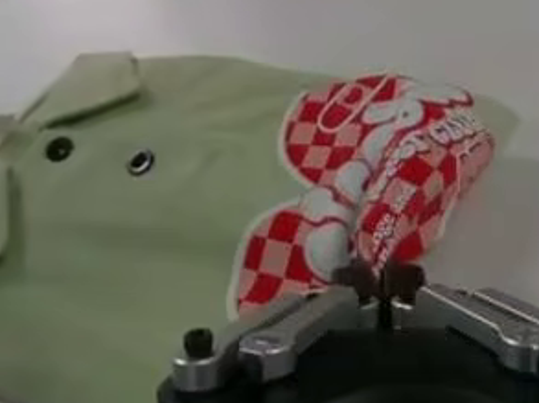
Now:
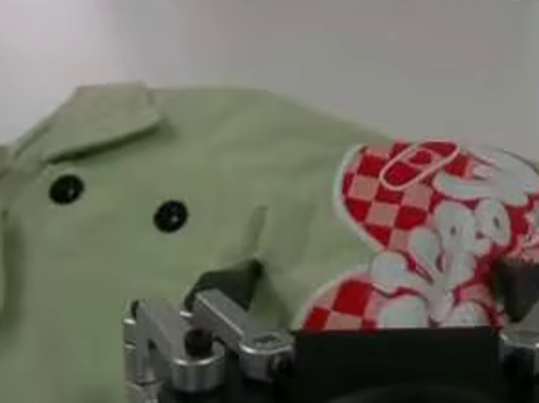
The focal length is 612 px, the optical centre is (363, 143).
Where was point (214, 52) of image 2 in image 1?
[273, 16]
